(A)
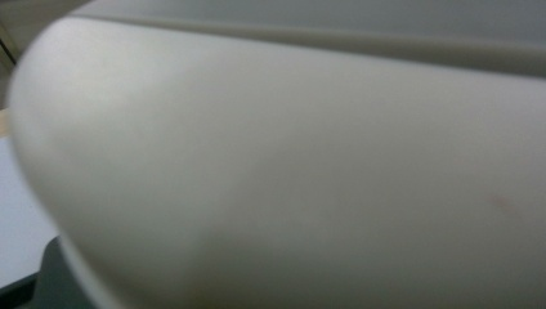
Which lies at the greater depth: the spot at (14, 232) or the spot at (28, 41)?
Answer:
the spot at (28, 41)
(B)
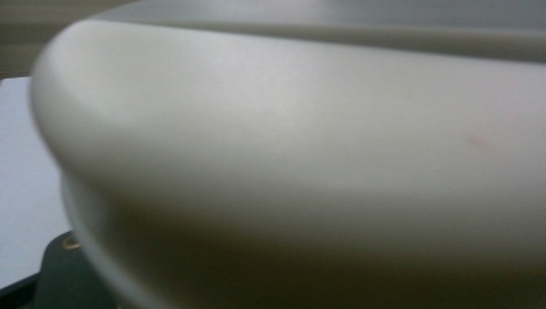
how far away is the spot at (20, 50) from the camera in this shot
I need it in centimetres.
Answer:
107.8 centimetres
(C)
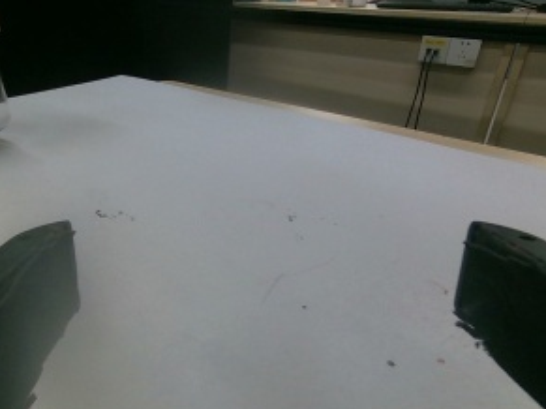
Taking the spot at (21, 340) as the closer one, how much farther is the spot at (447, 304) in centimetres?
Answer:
15.0 centimetres
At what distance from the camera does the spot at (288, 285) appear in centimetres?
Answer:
21.8 centimetres
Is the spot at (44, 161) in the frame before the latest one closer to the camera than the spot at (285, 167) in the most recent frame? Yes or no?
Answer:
yes
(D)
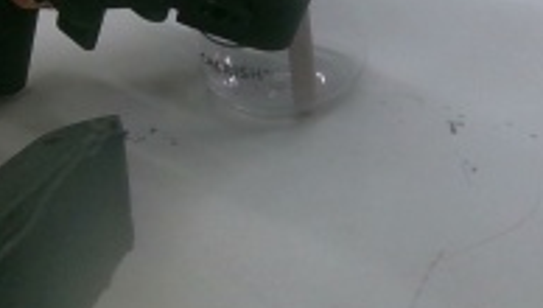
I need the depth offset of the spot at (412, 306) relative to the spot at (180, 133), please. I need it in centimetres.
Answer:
-7.5 centimetres
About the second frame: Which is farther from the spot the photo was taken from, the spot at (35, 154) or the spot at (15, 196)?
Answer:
the spot at (35, 154)
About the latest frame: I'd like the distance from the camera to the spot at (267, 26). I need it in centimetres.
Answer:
19.9 centimetres
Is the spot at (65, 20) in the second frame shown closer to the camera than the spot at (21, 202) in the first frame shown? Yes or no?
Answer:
no
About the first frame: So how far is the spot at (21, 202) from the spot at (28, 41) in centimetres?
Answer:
123.2 centimetres
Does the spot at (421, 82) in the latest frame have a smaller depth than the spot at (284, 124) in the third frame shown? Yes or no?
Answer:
yes
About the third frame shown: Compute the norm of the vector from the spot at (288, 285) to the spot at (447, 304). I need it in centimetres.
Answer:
8.0 centimetres
